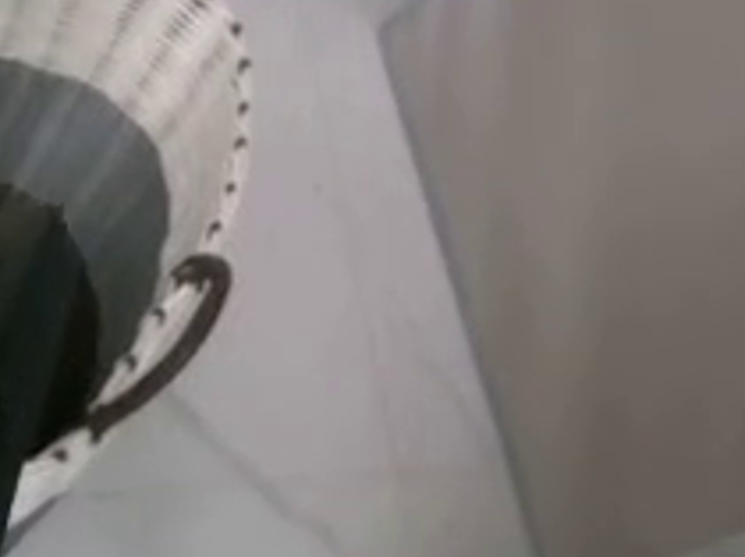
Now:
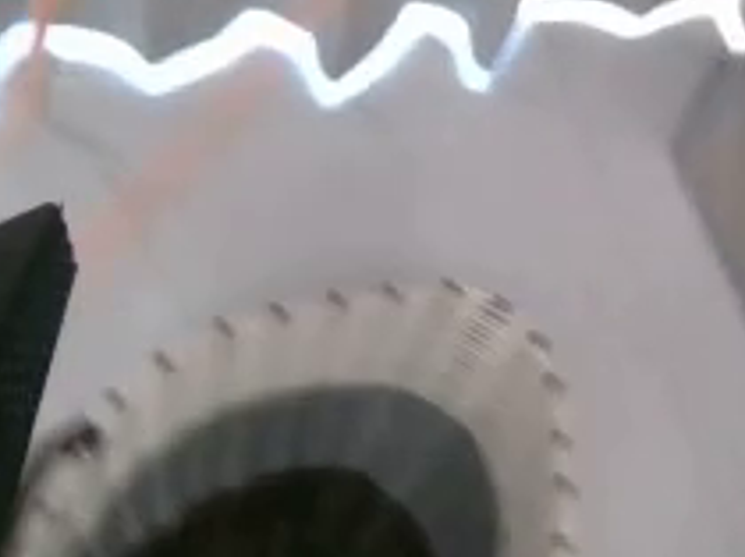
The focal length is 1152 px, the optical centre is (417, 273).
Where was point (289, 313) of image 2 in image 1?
out of view
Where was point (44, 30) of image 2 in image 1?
out of view
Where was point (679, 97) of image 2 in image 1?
out of view
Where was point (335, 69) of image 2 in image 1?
out of view
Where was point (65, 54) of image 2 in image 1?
out of view
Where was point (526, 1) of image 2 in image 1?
out of view
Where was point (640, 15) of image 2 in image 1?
out of view
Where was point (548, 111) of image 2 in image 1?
out of view
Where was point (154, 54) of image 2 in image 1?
out of view
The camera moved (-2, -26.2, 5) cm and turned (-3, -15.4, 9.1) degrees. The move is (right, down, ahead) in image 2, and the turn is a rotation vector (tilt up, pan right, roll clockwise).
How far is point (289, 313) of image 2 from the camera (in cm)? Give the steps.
In image 1: out of view, so can't triangulate
Depth by eye ≈ 75.1 cm
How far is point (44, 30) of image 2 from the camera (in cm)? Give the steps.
In image 1: out of view, so can't triangulate
Depth by eye ≈ 126.4 cm
